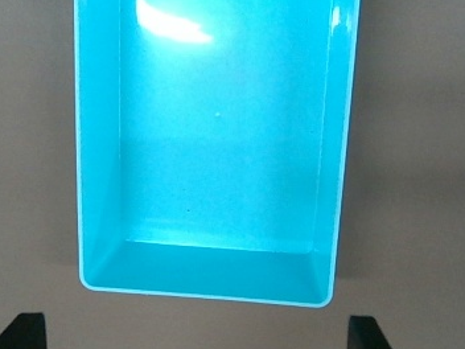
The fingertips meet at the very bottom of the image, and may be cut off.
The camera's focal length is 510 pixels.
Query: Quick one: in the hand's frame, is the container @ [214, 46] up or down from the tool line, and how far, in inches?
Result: 5.4 up
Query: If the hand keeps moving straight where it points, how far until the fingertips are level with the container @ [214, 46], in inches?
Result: 15.1
